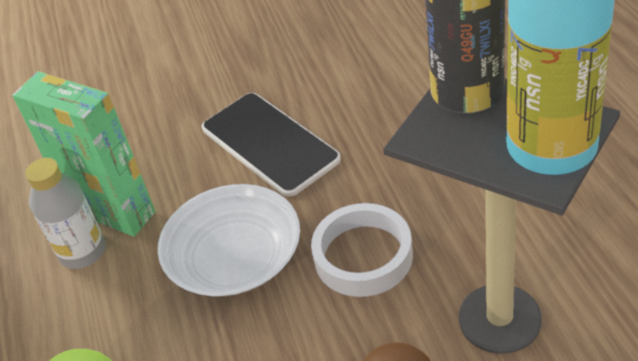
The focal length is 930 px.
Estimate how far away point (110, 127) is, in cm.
86.5
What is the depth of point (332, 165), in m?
0.971
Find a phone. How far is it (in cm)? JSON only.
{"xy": [271, 144], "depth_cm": 100.2}
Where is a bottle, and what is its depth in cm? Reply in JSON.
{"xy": [64, 215], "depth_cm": 87.4}
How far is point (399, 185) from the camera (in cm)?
94.6
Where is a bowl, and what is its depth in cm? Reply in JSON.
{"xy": [229, 240], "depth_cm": 92.1}
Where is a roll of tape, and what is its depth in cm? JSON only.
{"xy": [369, 279], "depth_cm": 83.9}
